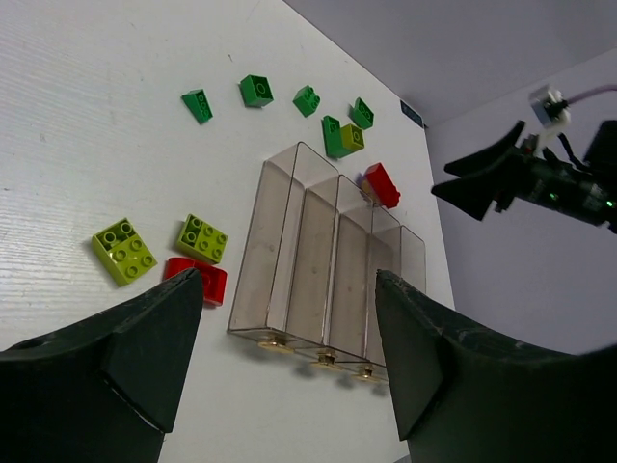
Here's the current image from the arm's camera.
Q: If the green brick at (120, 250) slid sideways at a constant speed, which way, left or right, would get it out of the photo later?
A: right
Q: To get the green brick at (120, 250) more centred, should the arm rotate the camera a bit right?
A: no
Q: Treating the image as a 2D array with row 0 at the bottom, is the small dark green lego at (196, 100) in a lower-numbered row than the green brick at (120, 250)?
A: no
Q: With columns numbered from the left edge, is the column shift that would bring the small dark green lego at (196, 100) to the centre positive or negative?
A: positive
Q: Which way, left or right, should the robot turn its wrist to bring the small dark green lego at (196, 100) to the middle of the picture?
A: left
